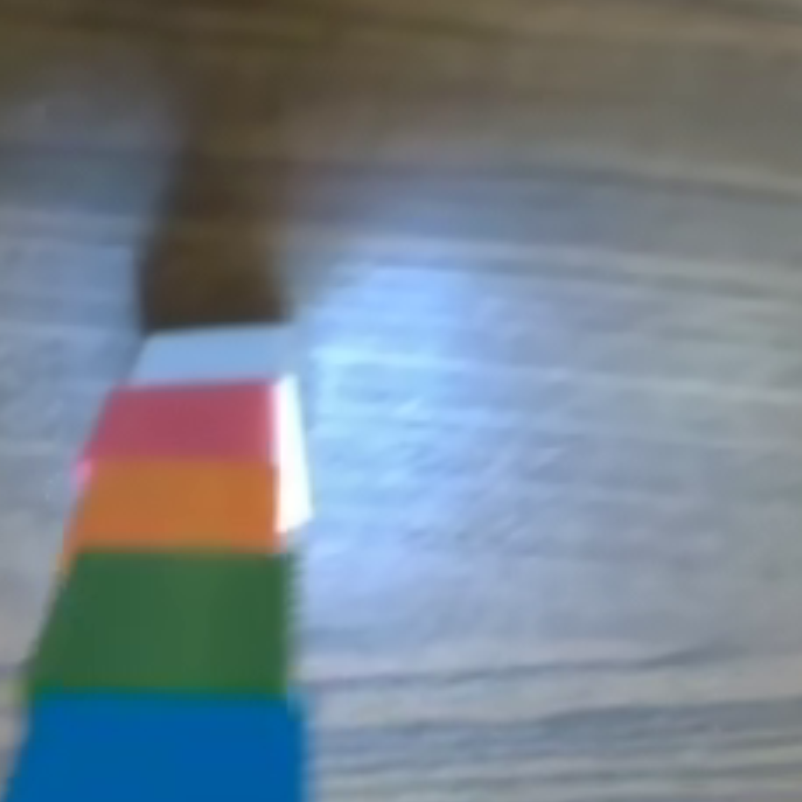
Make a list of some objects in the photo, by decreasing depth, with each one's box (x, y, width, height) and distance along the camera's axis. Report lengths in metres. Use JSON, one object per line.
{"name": "white block", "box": [126, 326, 172, 59], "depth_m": 0.193}
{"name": "pink block", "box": [84, 382, 196, 84], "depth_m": 0.164}
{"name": "orange block", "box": [63, 459, 217, 105], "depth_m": 0.145}
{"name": "green block", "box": [25, 550, 269, 147], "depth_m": 0.126}

